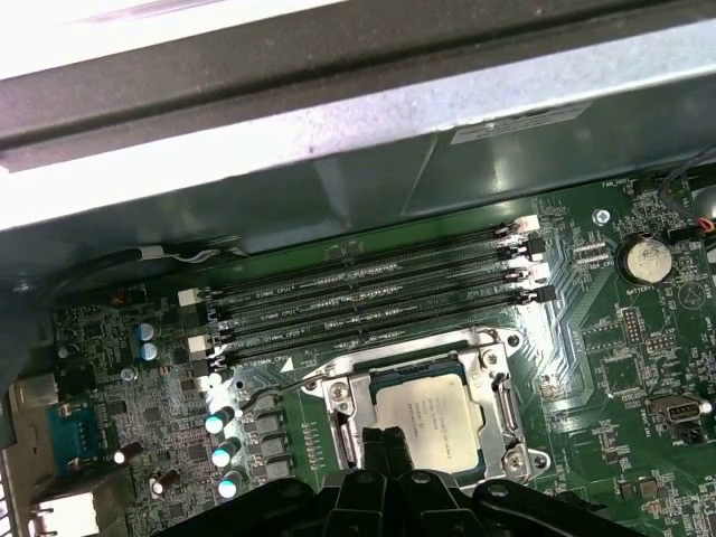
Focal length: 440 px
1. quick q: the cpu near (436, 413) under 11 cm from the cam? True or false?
false
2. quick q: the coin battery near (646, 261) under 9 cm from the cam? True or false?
false
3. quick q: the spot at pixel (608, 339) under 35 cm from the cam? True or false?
true
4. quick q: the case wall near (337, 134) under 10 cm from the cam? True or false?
true
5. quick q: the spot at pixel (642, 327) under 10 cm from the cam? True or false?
false
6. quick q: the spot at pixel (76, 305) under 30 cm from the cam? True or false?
true
